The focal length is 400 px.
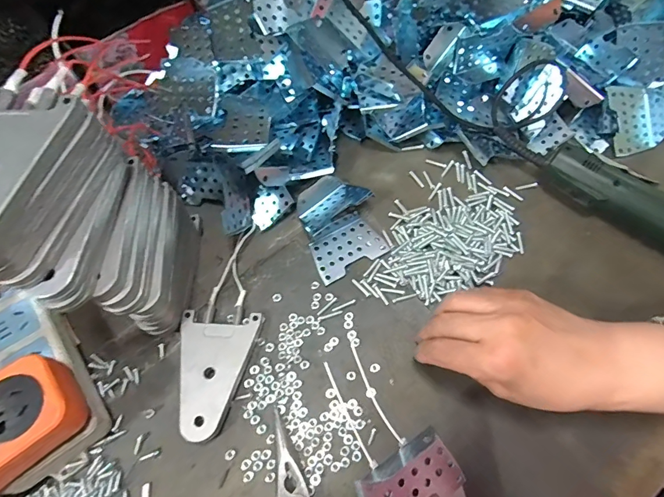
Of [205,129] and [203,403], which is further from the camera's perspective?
[205,129]

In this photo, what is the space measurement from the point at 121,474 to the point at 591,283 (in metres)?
0.425

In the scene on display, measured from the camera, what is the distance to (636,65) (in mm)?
427

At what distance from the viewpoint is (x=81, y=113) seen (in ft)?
0.804

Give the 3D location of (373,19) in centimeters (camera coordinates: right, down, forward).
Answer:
(4.4, -24.1, 41.8)

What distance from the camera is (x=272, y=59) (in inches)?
14.90

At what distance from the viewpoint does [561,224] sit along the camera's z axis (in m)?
0.387

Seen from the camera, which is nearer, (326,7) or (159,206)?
(159,206)

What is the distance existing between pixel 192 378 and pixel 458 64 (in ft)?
1.286

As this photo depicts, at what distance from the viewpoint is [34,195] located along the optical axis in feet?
0.754

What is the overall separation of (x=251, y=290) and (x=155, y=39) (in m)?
0.283

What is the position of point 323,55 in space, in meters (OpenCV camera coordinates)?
(-0.008, -0.193, 0.400)

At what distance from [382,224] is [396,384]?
0.153 metres

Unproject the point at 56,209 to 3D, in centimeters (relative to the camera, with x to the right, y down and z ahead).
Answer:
(-16.2, -2.3, 24.2)

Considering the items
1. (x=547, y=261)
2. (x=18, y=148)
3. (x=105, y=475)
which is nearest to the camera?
(x=18, y=148)

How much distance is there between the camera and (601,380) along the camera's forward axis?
0.835 ft

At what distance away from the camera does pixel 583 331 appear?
0.267 m

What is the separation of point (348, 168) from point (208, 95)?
153 mm

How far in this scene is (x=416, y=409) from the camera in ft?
1.052

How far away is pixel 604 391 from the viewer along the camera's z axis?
25.6 centimetres

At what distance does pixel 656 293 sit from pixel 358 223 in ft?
0.914

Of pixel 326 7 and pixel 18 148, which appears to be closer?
pixel 18 148

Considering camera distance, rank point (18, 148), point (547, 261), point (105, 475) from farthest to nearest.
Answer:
point (547, 261)
point (105, 475)
point (18, 148)
